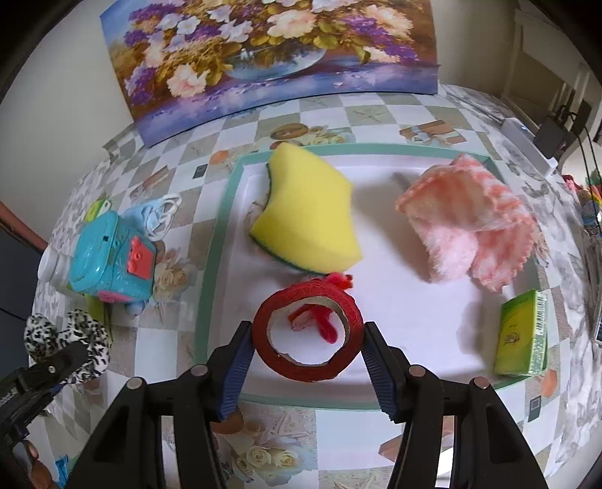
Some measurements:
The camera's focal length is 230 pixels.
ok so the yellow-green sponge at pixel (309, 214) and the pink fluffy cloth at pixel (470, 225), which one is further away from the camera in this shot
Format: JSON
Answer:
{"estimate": "yellow-green sponge"}
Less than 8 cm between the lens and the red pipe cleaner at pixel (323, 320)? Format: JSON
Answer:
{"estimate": false}
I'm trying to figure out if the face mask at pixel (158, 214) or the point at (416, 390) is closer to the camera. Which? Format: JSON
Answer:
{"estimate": "point at (416, 390)"}
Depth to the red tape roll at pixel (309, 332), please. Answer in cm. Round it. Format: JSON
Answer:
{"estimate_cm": 17}
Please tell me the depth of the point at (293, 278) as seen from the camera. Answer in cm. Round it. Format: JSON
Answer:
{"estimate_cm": 19}
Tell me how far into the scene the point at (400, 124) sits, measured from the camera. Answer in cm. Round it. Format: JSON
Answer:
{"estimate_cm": 25}
